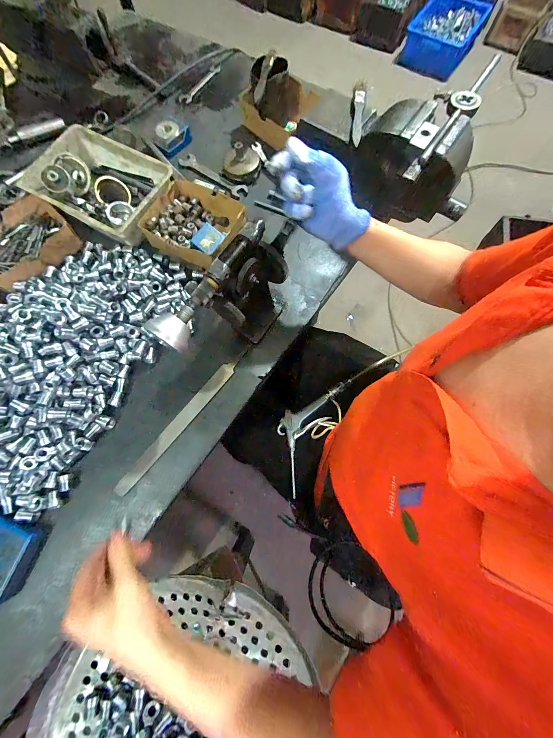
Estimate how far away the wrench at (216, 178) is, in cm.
61.8
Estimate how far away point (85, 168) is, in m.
0.527
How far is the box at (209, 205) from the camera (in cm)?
54.3
